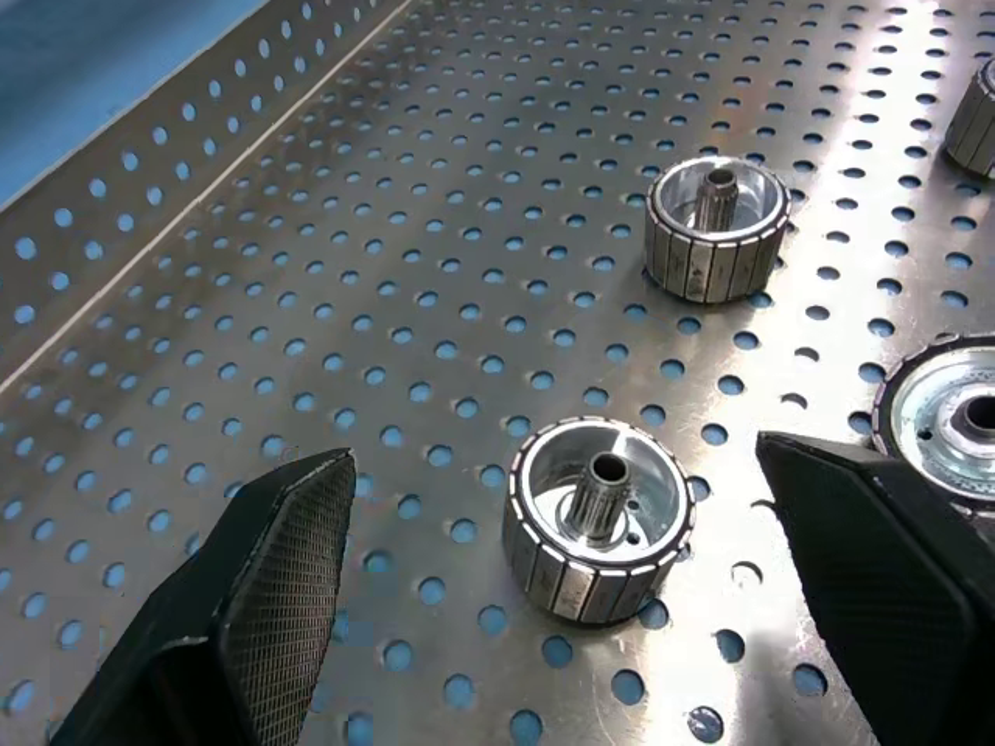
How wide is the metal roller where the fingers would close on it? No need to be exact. Roughly 0.04 metres.
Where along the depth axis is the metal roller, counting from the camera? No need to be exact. Roughly 0.12 metres.
